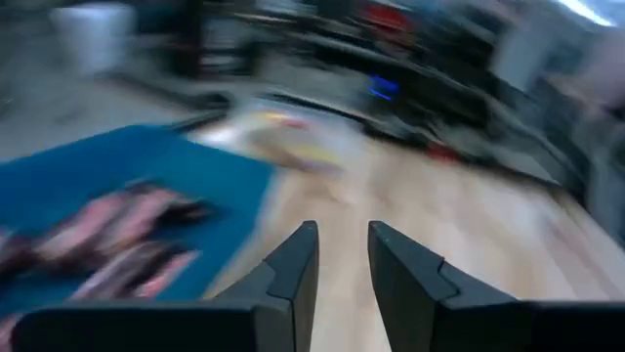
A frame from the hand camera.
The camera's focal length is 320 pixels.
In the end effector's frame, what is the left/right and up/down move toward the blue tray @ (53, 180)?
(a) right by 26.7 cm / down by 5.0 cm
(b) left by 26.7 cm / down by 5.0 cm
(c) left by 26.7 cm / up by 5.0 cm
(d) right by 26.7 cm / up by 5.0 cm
b

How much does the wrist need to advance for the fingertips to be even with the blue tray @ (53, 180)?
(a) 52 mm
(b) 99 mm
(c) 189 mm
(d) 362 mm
c

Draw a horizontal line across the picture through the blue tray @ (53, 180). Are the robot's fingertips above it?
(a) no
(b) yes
a

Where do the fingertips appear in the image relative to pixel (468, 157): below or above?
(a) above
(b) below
b

